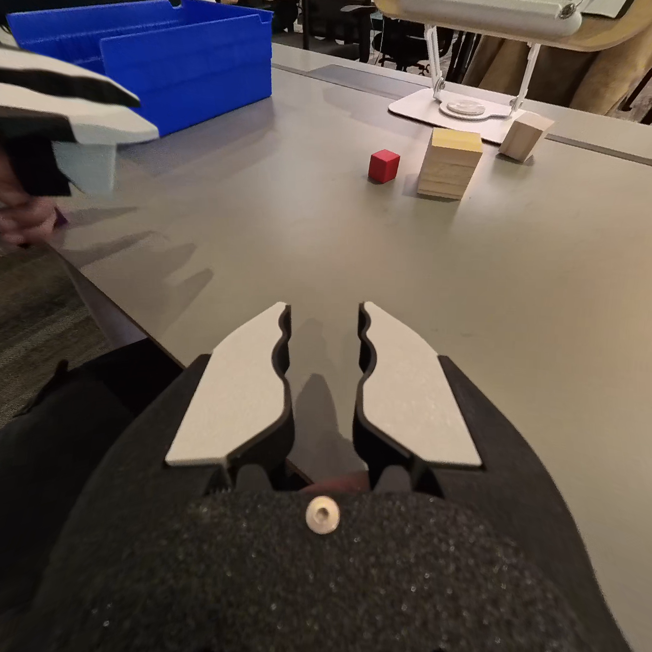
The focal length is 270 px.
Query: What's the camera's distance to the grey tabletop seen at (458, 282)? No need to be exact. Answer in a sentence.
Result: From the look of it, the grey tabletop seen at (458, 282) is 9 in from the camera.
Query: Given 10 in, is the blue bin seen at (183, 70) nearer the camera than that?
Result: No.
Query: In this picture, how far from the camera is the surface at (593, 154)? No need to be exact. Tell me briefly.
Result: The depth of the surface at (593, 154) is 15 in.
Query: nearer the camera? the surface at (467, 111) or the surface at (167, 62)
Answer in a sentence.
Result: Checking the surface at (467, 111) against the surface at (167, 62), the one with less depth is the surface at (167, 62).
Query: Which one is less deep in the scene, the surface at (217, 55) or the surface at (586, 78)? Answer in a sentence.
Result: Looking at the surface at (217, 55) and the surface at (586, 78), the camera sits closer to the surface at (217, 55).
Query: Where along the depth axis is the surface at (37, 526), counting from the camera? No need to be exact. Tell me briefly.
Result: The surface at (37, 526) sits 9 in from the camera.
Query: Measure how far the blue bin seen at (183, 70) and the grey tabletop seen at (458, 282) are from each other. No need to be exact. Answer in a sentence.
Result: The straight-line distance between the blue bin seen at (183, 70) and the grey tabletop seen at (458, 282) is 18 in.
